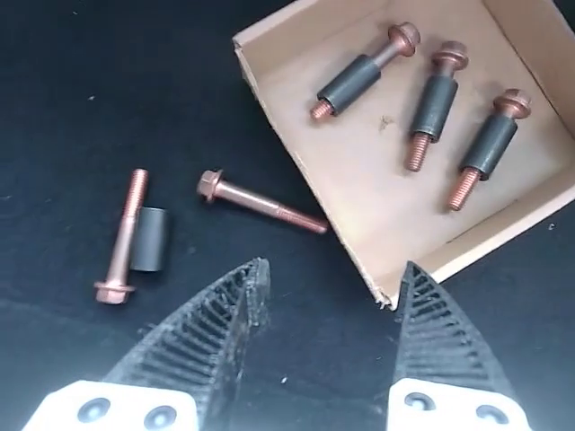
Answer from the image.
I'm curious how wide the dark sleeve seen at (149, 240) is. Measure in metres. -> I'd estimate 0.016 metres.
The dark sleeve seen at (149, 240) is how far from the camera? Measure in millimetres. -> Maybe 217 millimetres.
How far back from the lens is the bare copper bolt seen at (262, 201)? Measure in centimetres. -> Around 22.7 centimetres.
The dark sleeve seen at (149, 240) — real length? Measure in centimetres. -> Somewhere around 3.5 centimetres.
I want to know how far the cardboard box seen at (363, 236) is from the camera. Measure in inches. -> Somewhere near 9.0 inches.
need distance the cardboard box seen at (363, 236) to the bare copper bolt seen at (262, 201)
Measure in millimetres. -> They're about 60 millimetres apart.
